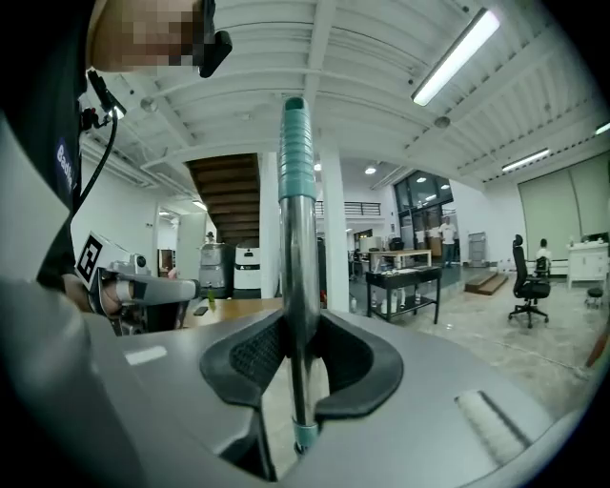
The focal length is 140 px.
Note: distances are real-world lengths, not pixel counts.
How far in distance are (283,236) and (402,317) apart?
2.700 metres

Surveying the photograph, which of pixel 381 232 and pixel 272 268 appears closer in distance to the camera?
pixel 272 268

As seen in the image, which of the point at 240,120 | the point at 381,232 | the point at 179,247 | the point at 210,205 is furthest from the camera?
the point at 381,232

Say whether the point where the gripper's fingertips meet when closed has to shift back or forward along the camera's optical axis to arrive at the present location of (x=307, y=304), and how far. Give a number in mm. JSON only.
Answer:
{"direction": "back", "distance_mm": 27}

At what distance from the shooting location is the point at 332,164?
174.9 centimetres

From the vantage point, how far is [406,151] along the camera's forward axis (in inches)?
78.64

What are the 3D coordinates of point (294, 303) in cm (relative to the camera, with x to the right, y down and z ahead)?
(-0.6, 3.9, 7.9)

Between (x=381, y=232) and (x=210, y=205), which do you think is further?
(x=381, y=232)

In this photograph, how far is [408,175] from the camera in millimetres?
5969

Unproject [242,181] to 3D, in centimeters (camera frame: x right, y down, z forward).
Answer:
(-118.8, -103.7, 247.6)

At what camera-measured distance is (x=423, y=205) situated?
5.267 meters

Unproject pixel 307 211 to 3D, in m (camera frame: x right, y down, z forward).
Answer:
(0.001, -0.016, 0.086)

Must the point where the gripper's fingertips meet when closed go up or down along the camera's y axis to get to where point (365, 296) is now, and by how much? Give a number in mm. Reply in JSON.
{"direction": "down", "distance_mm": 1046}

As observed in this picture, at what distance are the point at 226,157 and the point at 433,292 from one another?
15.405 feet

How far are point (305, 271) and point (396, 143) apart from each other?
2888 mm

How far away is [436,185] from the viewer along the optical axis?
179.60 inches

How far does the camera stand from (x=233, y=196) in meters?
2.633

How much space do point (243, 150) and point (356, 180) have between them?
7.055 metres

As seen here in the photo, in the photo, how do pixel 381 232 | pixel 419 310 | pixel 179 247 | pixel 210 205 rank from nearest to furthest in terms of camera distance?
pixel 419 310 → pixel 210 205 → pixel 179 247 → pixel 381 232

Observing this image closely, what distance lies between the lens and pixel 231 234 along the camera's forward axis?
11.042ft

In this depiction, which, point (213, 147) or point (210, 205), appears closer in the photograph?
point (213, 147)

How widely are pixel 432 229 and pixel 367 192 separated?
3856 millimetres

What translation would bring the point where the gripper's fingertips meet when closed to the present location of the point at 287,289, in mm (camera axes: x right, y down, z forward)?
(-4, -22, -25)

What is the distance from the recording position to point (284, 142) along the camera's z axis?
9.4cm

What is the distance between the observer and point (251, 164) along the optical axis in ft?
7.167

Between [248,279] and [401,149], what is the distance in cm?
351.5

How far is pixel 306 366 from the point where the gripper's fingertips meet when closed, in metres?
0.046
